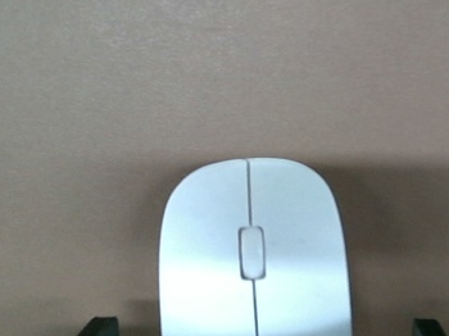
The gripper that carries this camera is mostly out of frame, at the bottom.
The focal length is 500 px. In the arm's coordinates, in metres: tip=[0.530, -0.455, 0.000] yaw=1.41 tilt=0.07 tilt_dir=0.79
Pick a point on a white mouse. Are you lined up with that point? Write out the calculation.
White mouse: at (253, 305)
Where the gripper would land: (266, 330)
Offset right in the picture ≈ -0.004 m
Offset up in the picture ≈ 0.016 m
Picture right, in the arm's axes = (cos(yaw), sin(yaw)) = (cos(1.41), sin(1.41)) = (0.160, 0.987)
Picture up, in the arm's axes = (-sin(yaw), cos(yaw)) = (-0.987, 0.160)
Move = offset right × picture right + offset up × picture up = -0.004 × (0.160, 0.987) + 0.016 × (-0.987, 0.160) = (-0.016, -0.001) m
Goal = tip + move = (0.530, -0.455) + (-0.016, -0.001) = (0.514, -0.456) m
Distance to move = √((-0.016)² + (-0.001)²) = 0.016 m
Lined up (within 0.02 m)? 0.016 < 0.02, so yes
